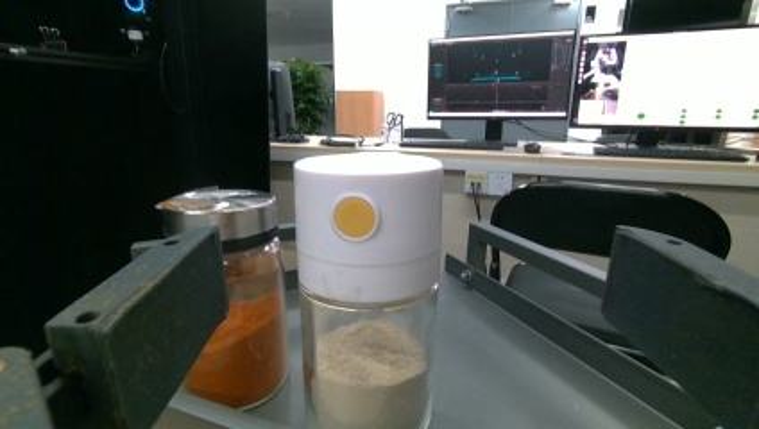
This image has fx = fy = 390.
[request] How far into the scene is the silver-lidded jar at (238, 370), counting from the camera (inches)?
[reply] Approximately 8.0 in.
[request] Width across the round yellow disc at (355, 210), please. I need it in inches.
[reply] 0.6 in
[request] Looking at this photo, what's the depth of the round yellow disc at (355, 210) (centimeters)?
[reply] Depth: 14.6 cm.
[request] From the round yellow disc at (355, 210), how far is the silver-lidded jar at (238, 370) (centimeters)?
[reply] Approximately 12.1 cm.
